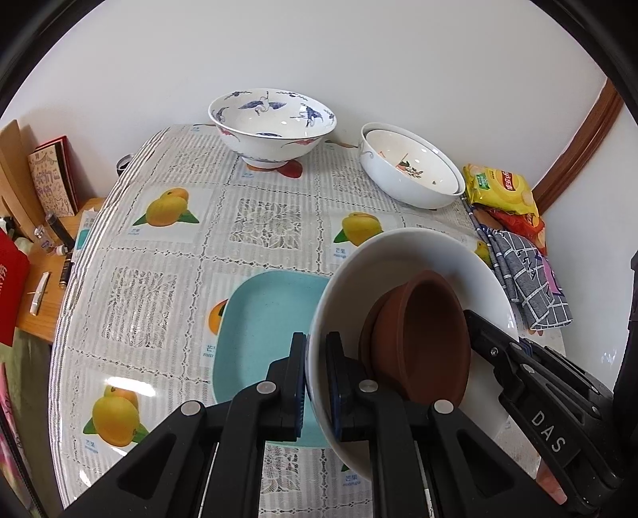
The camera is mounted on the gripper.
Operator: Distance from camera: which is greater, the light blue square plate at [263, 319] or pixel [138, 190]? Format: JSON
Robot: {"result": "pixel [138, 190]"}
Operator: How far back from the lens is the blue-and-white patterned bowl at [273, 124]? In inches, please. Format: JSON
Robot: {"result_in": 13.7}
Operator: does pixel [239, 310] sit further than 10in away from the lens
Format: JSON
Robot: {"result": false}
Operator: dist pixel [138, 190] to pixel [332, 74]? In inches, please. Format: JSON
Robot: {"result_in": 14.1}
Operator: Need to know the nearer one: pixel [498, 132] or pixel [166, 170]. Format: JSON
Robot: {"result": "pixel [166, 170]"}
Operator: Which of pixel [267, 344] or pixel [332, 74] is the shorter distance from the camera? Format: JSON
Robot: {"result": "pixel [267, 344]"}
Operator: Distance of the light blue square plate at [263, 319] relative to the blue-and-white patterned bowl at [273, 124]? In inches, please. Format: JSON
Robot: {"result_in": 12.8}
Operator: What distance is pixel [356, 144] from the camera at? In inches, please. Format: JSON
Robot: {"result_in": 16.9}
